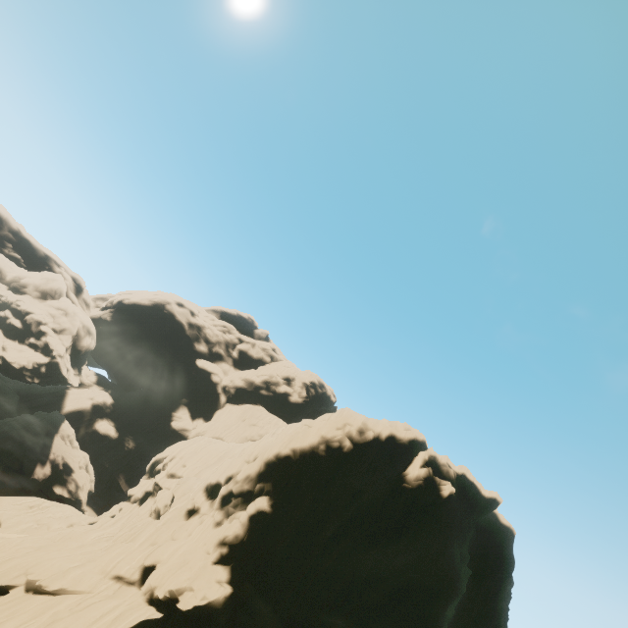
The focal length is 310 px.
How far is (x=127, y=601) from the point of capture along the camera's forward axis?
20969 millimetres

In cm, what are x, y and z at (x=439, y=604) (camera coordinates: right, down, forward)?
(1027, 2389, 2578)

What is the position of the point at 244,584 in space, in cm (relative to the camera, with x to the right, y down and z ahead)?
(-505, 1972, 2291)

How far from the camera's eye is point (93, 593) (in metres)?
21.5

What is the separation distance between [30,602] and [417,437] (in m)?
30.1

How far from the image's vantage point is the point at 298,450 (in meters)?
27.2

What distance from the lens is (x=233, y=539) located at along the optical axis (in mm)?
24266

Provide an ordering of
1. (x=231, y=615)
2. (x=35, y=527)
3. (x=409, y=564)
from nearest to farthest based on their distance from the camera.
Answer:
1. (x=231, y=615)
2. (x=409, y=564)
3. (x=35, y=527)

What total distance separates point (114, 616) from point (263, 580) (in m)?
9.70

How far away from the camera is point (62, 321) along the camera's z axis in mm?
67938

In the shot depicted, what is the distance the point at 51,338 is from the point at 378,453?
68.7 metres

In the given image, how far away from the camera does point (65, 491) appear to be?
2167 inches

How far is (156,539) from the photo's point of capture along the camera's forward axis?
86.8ft

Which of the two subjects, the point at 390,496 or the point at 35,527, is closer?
the point at 390,496

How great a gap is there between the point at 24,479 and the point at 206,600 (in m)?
50.8

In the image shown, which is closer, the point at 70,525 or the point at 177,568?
the point at 177,568

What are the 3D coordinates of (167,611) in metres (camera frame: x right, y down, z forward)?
(-9.56, 19.40, 20.45)

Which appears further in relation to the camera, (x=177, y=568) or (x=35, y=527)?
(x=35, y=527)

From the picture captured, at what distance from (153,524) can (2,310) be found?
2317 inches

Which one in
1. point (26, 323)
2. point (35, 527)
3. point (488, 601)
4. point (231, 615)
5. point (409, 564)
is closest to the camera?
point (231, 615)

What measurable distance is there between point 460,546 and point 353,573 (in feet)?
36.1

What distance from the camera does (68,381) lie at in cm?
6153

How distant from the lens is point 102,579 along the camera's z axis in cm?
2270
